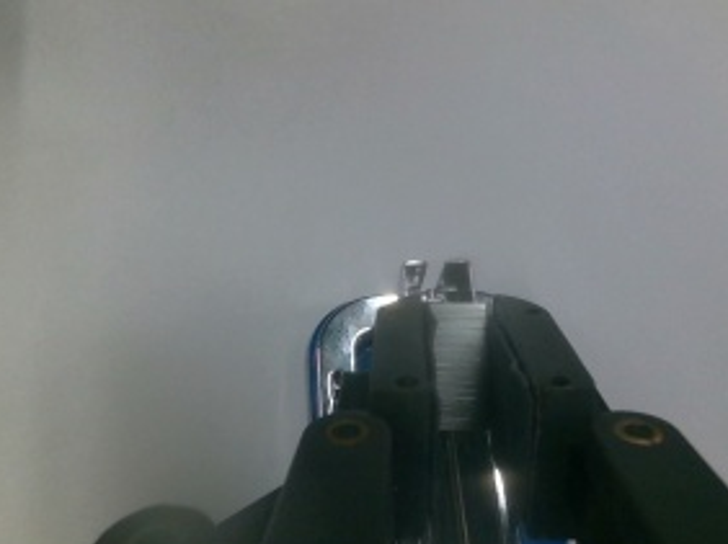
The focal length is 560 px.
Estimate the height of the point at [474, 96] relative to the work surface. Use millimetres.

Its height is 0 mm.

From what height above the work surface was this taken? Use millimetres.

It's 142 mm up.

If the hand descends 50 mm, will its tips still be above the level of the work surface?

no

